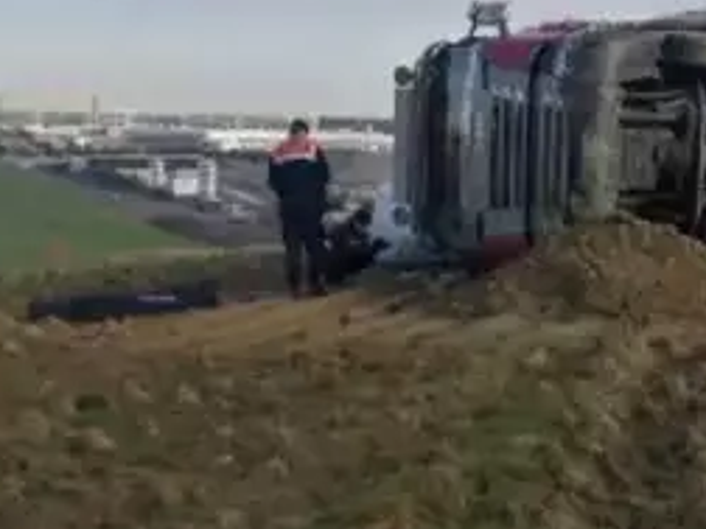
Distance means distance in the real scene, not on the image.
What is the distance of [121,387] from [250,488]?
8.00 ft

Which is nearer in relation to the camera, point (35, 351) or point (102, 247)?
point (35, 351)

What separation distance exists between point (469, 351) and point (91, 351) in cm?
234

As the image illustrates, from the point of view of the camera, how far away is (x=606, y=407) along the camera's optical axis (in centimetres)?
1217

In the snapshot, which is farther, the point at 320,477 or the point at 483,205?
the point at 483,205

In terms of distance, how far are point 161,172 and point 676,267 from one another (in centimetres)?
5121

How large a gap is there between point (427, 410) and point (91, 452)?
1669 mm

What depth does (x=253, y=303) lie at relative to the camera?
18675mm

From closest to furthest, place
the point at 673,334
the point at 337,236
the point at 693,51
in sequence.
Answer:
the point at 673,334, the point at 693,51, the point at 337,236

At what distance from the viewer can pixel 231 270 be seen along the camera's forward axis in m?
25.2

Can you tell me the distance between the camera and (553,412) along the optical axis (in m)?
12.0

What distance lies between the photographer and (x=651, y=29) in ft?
59.1

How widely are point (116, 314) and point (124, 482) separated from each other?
264 inches

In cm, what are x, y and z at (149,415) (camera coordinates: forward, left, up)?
(1257, 103, -77)

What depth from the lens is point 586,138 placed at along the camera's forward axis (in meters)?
17.3

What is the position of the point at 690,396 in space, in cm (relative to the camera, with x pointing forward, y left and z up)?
(1263, -175, -68)

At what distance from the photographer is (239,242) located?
156ft

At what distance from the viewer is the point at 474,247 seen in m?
19.3

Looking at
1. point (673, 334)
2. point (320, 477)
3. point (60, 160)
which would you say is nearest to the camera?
point (320, 477)

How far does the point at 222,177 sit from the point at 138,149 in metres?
11.5

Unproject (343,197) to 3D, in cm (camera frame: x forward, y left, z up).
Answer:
(3346, 13, 92)

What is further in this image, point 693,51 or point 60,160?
point 60,160

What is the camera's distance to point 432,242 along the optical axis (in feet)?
67.8
